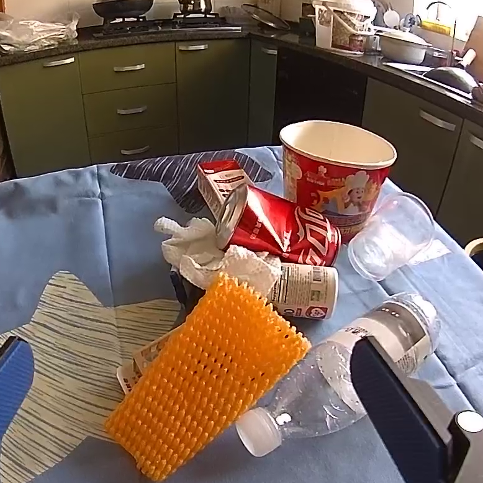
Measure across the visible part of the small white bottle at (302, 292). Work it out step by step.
Real span ≈ 4.6 cm
Edges: (300, 318), (306, 265)
Span in pixels = √((306 - 300)² + (318 - 265)²) = 53 px
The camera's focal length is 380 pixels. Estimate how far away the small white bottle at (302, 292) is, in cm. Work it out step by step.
Distance = focal length · real span / span in pixels = 380 · 4.6 / 53 = 33.0 cm
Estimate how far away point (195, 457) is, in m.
0.233
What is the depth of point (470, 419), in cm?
6.1
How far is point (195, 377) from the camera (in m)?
0.235
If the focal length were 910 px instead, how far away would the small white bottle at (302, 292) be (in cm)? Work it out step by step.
Distance = focal length · real span / span in pixels = 910 · 4.6 / 53 = 79.0 cm
